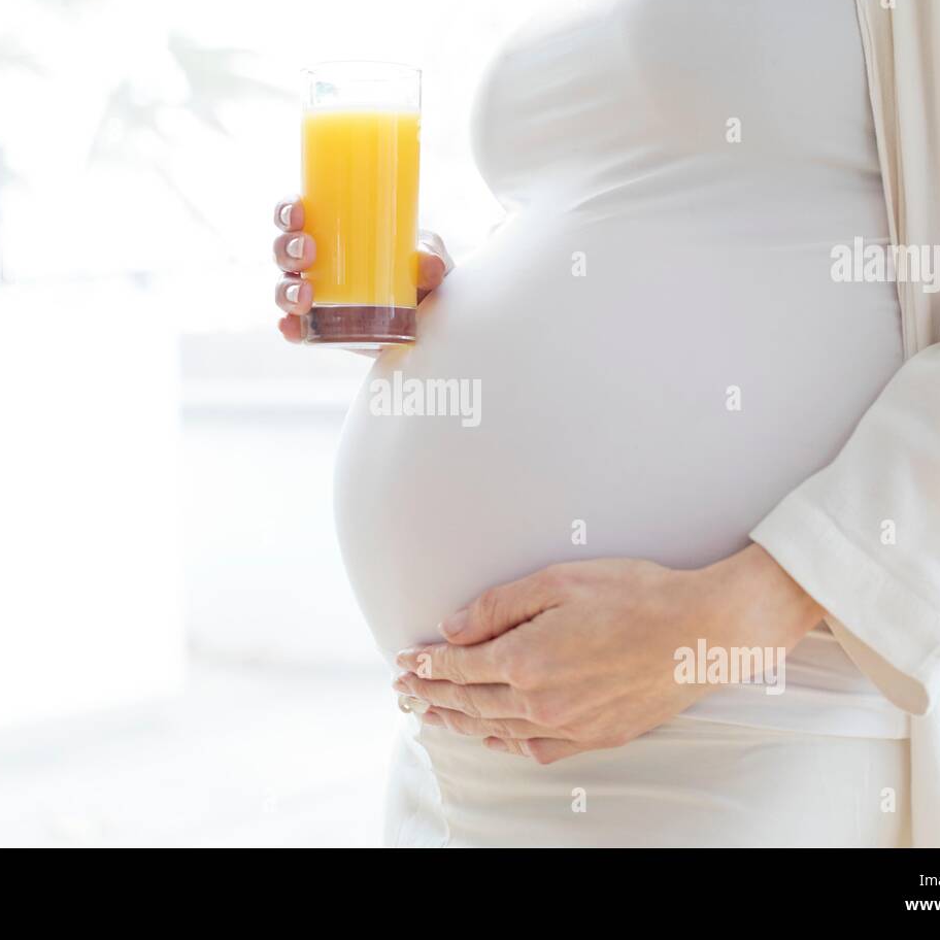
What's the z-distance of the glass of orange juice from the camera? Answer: 91.0 cm.
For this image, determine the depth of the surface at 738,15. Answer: 87.5 cm.
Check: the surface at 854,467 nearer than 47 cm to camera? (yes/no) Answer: No.
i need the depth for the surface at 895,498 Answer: 81.2 cm.
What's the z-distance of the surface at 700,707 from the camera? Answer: 85.2 cm.
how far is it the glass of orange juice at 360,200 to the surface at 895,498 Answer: 30.0 cm.
